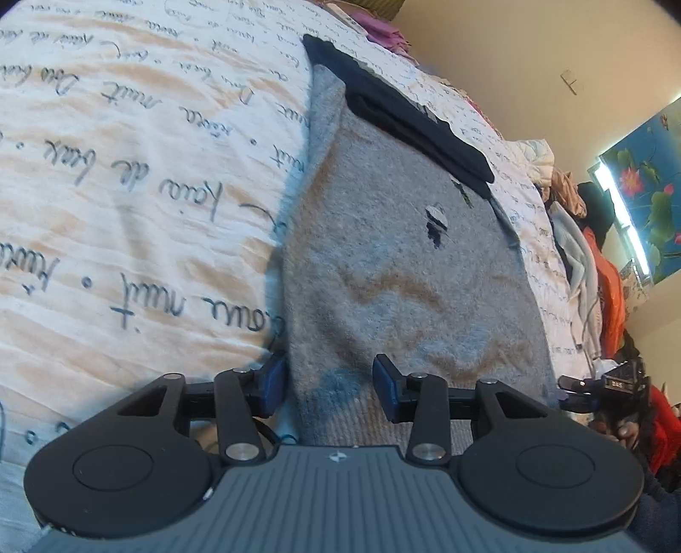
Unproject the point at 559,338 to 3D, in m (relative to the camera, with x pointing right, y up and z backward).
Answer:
(0.420, -0.100, -0.483)

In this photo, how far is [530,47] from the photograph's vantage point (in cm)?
131.6

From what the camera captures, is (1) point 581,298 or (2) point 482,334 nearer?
(2) point 482,334

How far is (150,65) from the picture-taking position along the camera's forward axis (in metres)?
0.163

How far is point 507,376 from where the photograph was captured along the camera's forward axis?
0.900ft

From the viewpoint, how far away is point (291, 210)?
0.179m

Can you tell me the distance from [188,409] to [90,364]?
0.156ft

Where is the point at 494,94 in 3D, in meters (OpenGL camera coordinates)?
(1.036, 1.253, -1.605)

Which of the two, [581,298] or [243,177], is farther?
[581,298]

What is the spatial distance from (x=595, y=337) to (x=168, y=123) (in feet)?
3.286

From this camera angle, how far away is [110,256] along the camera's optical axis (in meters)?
0.111

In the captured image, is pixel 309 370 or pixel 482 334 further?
pixel 482 334

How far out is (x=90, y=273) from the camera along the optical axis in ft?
0.336

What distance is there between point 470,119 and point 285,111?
72.2 centimetres

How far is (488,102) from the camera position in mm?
1650

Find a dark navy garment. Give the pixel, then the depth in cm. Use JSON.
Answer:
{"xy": [408, 122], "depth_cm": 37.4}

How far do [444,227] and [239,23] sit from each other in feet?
1.161

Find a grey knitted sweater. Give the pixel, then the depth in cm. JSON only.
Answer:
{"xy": [404, 263], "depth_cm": 23.3}

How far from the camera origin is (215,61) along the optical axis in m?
0.211
